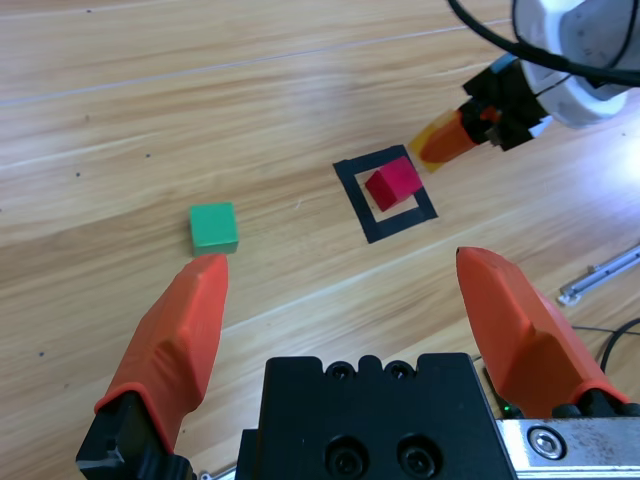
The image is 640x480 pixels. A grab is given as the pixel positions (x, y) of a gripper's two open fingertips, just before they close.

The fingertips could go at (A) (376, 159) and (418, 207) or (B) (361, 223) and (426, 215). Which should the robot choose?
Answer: A

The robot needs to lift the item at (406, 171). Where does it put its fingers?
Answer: [[371, 160], [401, 220]]

